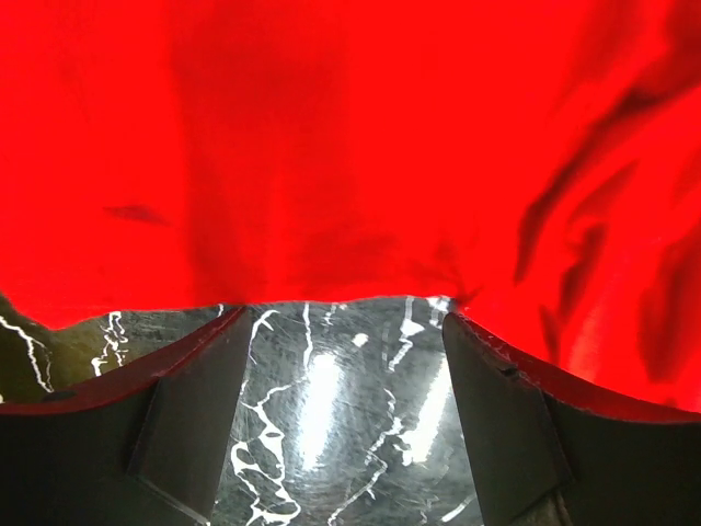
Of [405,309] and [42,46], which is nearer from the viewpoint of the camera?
[42,46]

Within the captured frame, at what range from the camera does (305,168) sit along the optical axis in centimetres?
13.0

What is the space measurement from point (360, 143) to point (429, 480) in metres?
0.189

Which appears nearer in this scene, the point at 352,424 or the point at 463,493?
the point at 352,424

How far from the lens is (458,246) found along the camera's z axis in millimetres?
149

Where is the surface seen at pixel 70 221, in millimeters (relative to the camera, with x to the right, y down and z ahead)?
(-86, -14, 129)

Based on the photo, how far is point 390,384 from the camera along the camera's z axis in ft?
0.613

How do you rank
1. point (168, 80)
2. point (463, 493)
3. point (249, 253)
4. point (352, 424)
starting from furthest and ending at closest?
point (463, 493) → point (352, 424) → point (249, 253) → point (168, 80)

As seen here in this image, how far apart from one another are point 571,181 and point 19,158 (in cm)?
16.3

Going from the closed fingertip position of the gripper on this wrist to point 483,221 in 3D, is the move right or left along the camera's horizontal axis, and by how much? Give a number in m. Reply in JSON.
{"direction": "right", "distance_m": 0.046}

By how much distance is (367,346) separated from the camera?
17.4cm

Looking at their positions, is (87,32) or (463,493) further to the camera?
(463,493)

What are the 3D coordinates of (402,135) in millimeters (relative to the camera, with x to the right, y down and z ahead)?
(15, -40, 128)

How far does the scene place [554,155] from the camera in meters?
0.131

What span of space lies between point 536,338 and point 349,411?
3.41 inches

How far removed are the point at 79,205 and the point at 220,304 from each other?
0.054m

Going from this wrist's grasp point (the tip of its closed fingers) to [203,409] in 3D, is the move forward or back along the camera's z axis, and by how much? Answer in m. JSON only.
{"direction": "back", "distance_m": 0.043}

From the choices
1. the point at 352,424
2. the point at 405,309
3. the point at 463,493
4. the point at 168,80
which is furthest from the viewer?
the point at 463,493

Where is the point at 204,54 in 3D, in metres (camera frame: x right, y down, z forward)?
(-0.039, -0.056, 0.111)

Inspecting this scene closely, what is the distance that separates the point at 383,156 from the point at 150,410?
0.092 metres

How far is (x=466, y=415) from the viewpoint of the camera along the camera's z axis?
125 mm

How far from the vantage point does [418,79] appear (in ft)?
0.394

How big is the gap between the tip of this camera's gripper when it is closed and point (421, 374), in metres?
0.056

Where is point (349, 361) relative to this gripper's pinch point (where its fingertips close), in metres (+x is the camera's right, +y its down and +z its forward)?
(0.001, 0.019, 0.027)

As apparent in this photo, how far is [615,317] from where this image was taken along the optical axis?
150 millimetres

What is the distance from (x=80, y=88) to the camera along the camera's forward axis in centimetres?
11.1

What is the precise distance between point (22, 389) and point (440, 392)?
170mm
